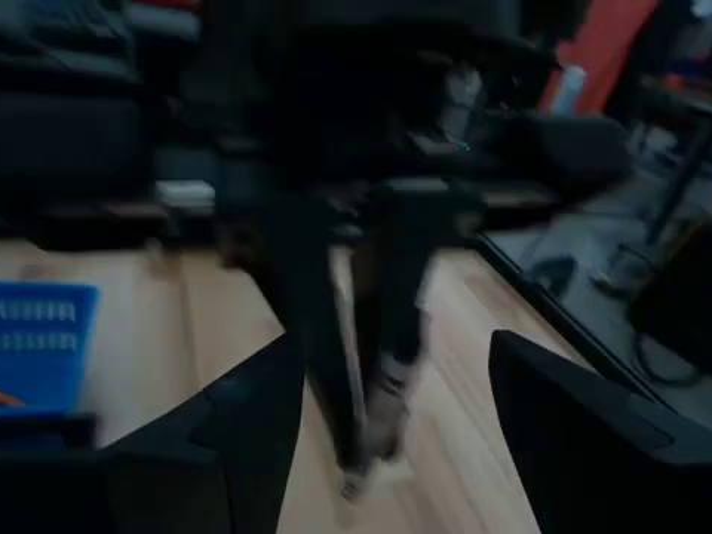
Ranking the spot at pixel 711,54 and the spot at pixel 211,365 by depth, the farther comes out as the spot at pixel 711,54.
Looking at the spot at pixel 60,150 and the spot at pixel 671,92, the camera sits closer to the spot at pixel 60,150.
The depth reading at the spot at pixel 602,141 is 156mm.
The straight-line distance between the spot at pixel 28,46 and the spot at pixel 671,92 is 3372mm.
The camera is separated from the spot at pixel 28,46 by 731mm.
